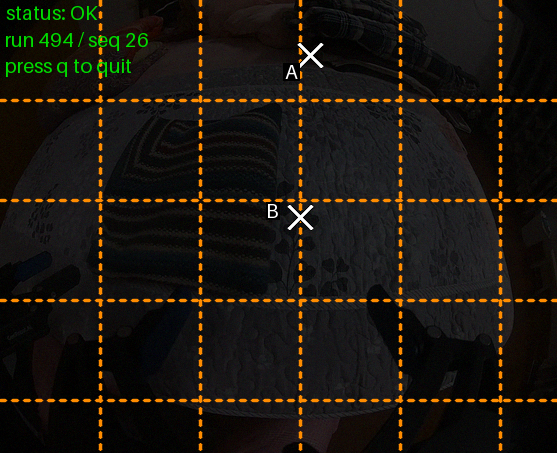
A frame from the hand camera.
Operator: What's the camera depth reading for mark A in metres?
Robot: Roughly 0.618 m.
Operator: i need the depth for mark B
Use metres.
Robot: Roughly 0.308 m.
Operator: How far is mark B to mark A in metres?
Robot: Roughly 0.725 m.
